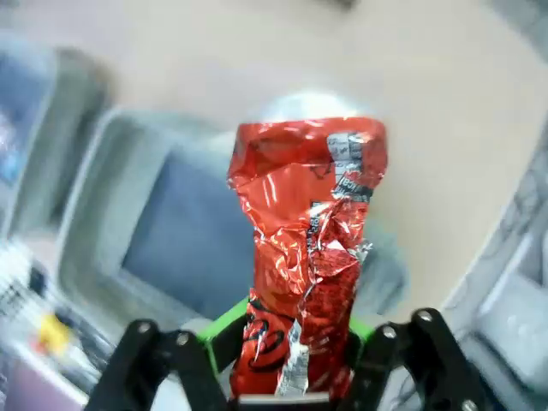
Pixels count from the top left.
**In this picture, how far from the camera is the point at 448,157, in centimetres? Just the number.**
29.1

**distance camera the point at 432,299
Use centimetres. Just the number.**
32.0

**Along the viewing direction, how far away is the point at 14,318, in centimetres? Just the number.**
53.8

